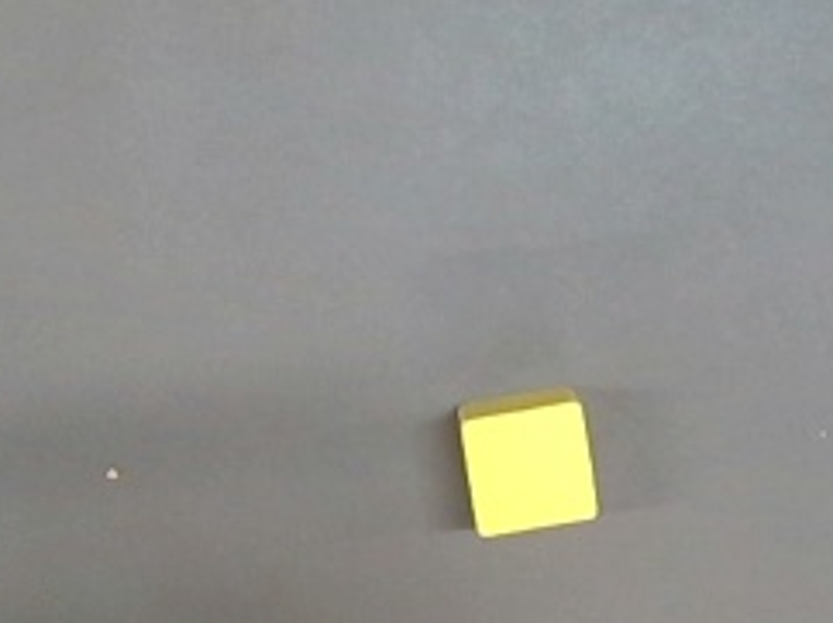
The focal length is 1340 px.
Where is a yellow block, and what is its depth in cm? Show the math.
Position in the image: (528, 466)
Endpoints: (516, 398), (537, 531)
Apparent size = √((537 - 516)² + (531 - 398)²) = 135 px
True size ≈ 5.5 cm
Depth = focal length · true size / apparent size = 1340 · 5.5 / 135 = 54.6 cm
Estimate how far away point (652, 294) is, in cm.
57.3
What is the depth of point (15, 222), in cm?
57.6
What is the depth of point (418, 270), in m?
0.57
